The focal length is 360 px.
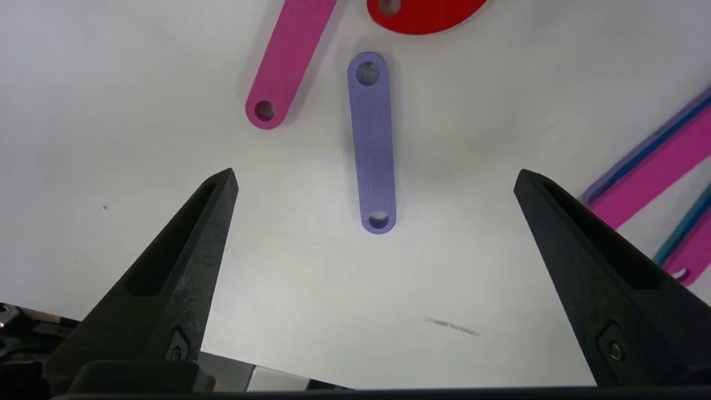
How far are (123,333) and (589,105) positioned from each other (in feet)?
0.644

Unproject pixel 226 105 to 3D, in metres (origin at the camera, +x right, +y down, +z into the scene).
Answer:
(-0.058, -0.042, 0.164)

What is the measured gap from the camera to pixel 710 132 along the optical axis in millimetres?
161

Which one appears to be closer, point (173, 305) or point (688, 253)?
point (173, 305)

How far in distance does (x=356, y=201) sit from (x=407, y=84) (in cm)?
6.2

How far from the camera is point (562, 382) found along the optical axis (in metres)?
0.242

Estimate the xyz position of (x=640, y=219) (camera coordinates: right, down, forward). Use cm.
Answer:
(15.6, 1.2, 19.2)

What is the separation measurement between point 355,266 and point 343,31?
0.120m

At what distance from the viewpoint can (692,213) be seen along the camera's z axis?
0.189 metres

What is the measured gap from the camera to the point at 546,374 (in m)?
0.239

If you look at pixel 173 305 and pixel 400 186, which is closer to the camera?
pixel 173 305

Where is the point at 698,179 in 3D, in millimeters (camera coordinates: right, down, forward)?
(179, -9, 183)

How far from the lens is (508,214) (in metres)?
0.189

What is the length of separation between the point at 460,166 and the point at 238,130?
109 mm

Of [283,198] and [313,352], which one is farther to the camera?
[313,352]

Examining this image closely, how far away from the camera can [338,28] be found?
15.2 centimetres

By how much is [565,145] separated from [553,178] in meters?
0.017

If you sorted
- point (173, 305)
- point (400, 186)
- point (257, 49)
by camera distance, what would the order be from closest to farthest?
point (173, 305), point (257, 49), point (400, 186)

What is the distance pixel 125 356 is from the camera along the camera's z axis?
6.3 centimetres

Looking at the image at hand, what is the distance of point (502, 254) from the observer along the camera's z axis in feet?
0.655

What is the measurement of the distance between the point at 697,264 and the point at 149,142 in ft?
0.954

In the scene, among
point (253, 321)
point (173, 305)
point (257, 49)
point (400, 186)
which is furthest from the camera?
point (253, 321)

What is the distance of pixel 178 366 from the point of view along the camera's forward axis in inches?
2.34
